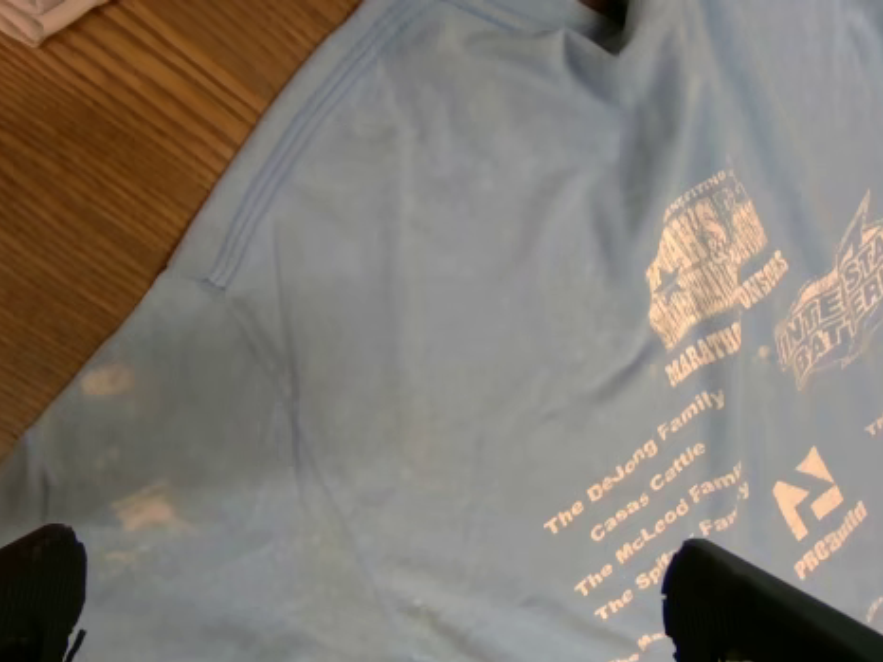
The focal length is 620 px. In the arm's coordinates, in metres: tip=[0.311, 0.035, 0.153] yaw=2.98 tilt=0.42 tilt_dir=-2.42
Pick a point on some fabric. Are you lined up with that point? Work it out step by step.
Fabric: at (33, 29)
Where the gripper would land: (270, 375)
Gap right in the image: about -0.078 m
Gap up in the image: about 0.122 m
Image right, in the arm's axes = (cos(yaw), sin(yaw)) = (cos(2.98), sin(2.98)) = (-0.987, 0.161)
Image up, in the arm's axes = (-sin(yaw), cos(yaw)) = (-0.161, -0.987)
Move = gap right * image right + gap up * image up = -0.078 * (-0.987, 0.161) + 0.122 * (-0.161, -0.987) = (0.057, -0.133) m
New position = tip + move = (0.311, 0.035) + (0.057, -0.133) = (0.368, -0.098) m
Length of the move = sqrt(0.057^2 + (-0.133)^2) = 0.145 m
Lined up (within 0.02 m)? 0.145 >= 0.02, so no
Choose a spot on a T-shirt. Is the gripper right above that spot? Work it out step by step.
T-shirt: at (552, 329)
Where the gripper would land: (270, 375)
Gap right in the image: about 0.124 m
Gap up in the image: about 0.015 m
Image right, in the arm's axes = (cos(yaw), sin(yaw)) = (cos(2.98), sin(2.98)) = (-0.987, 0.161)
Image up, in the arm's axes = (-sin(yaw), cos(yaw)) = (-0.161, -0.987)
Move = gap right * image right + gap up * image up = 0.124 * (-0.987, 0.161) + 0.015 * (-0.161, -0.987) = (-0.125, 0.005) m
New position = tip + move = (0.311, 0.035) + (-0.125, 0.005) = (0.186, 0.040) m
Length of the move = sqrt((-0.125)^2 + 0.005^2) = 0.125 m
Lined up (within 0.02 m)? 0.125 >= 0.02, so no
